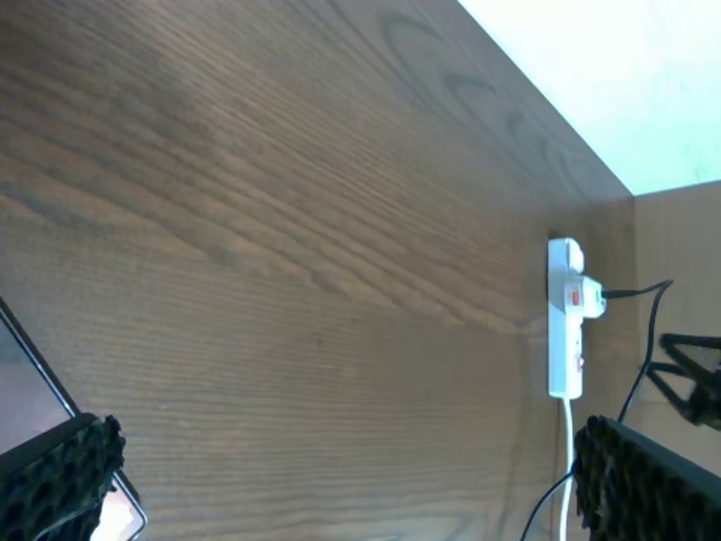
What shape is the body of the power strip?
A long, narrow box
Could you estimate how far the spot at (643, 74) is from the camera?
around 64.5 cm
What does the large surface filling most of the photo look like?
It is a brown surface with a visible wood grain.
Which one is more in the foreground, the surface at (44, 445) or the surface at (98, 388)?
the surface at (44, 445)
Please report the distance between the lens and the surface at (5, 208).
around 20.9 cm
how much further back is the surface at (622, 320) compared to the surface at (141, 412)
around 64.5 cm
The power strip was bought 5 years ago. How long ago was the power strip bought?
The power strip was bought 5 years ago.
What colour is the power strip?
White
